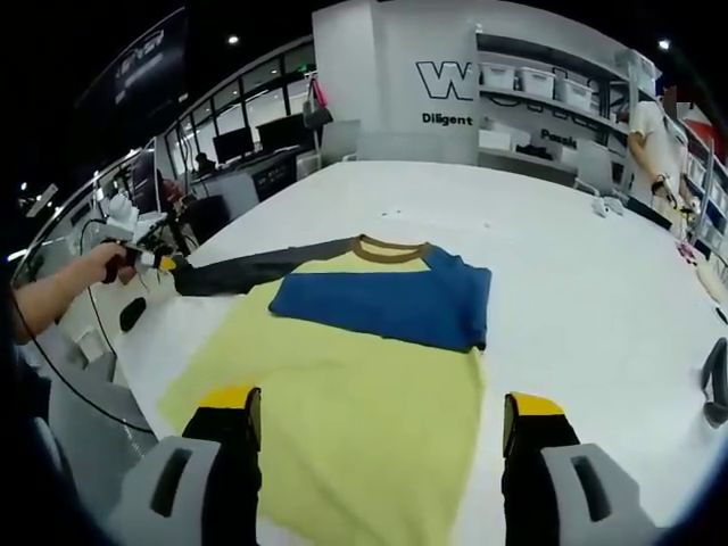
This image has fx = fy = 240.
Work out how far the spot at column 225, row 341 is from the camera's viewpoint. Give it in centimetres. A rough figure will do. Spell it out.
Twenty-eight centimetres.
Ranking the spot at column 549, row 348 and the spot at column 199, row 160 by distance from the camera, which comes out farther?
The spot at column 199, row 160.
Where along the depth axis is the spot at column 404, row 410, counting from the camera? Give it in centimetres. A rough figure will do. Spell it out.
Twenty centimetres.
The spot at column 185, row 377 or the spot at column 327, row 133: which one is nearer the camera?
The spot at column 185, row 377.
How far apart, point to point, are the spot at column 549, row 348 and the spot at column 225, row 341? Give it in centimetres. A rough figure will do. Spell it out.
Forty-two centimetres.
